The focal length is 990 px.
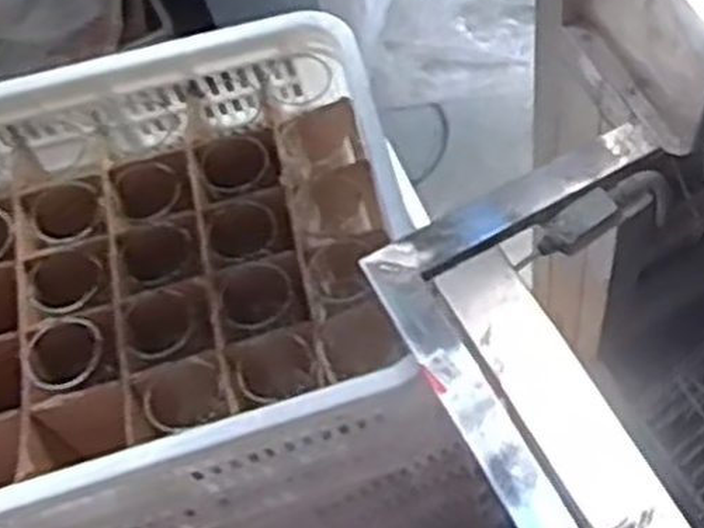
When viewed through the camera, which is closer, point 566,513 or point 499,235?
point 566,513

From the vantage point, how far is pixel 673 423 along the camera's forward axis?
3.349 feet

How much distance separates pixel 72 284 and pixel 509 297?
0.43 m

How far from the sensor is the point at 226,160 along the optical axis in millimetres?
1022

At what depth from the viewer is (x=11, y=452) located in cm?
94.3

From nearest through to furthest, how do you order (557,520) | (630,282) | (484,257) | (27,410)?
(557,520)
(484,257)
(27,410)
(630,282)

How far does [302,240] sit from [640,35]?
0.37 metres

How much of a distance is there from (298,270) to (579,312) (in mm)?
573

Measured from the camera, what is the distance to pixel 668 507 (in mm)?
719

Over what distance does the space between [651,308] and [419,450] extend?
434 millimetres

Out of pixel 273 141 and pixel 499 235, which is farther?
pixel 273 141

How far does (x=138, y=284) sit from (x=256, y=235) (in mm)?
115

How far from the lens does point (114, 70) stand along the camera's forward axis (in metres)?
1.06

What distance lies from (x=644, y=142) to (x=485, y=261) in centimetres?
18.7

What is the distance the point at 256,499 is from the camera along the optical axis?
1053 mm

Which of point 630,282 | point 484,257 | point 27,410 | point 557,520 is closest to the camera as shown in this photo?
point 557,520

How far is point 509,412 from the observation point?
769 millimetres

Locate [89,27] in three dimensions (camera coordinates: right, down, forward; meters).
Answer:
(-0.487, -0.457, 1.991)

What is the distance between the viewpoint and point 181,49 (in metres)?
1.05

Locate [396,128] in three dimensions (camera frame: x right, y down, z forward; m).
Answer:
(0.100, -0.285, 2.071)

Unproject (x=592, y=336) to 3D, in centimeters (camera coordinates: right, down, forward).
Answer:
(34.7, 10.5, 139.3)

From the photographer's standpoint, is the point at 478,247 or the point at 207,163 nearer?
the point at 478,247

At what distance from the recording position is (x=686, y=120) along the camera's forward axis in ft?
2.74
